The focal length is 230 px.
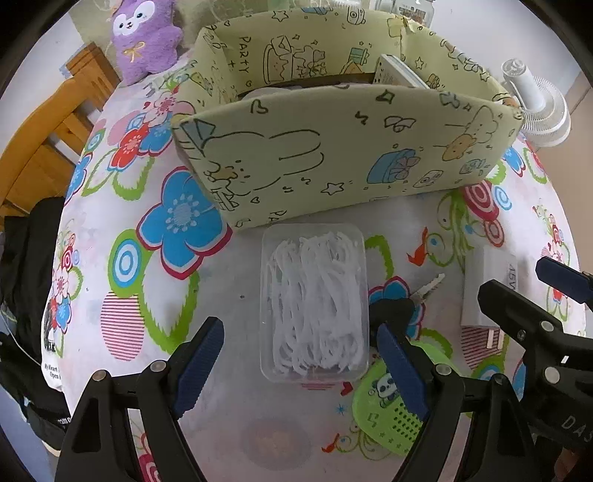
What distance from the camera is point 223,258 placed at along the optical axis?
14.8 centimetres

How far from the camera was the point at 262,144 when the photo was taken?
76 mm

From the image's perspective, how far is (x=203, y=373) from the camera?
0.274ft

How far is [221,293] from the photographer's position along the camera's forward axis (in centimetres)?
14.2

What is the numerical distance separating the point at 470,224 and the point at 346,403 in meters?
0.169

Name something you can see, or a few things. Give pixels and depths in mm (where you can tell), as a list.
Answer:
- pale green cartoon-print storage box (333,148): 86 mm
- wooden chair (48,137)
- purple plush toy (146,35)

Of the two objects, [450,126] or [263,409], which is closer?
[450,126]

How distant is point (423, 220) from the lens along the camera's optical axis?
15.1 cm

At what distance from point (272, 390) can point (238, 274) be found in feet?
0.260

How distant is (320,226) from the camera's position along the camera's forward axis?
15.2cm

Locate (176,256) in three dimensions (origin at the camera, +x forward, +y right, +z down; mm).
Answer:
(150, -90, -2)

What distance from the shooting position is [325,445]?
0.114 meters

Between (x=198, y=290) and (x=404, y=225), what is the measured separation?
15.1cm

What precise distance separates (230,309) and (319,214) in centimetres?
8.6

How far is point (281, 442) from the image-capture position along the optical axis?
0.115m

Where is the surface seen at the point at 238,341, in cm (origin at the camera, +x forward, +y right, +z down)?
(13.4, -3.9, 5.2)

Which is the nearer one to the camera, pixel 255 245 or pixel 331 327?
pixel 331 327

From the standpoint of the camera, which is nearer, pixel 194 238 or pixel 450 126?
pixel 450 126
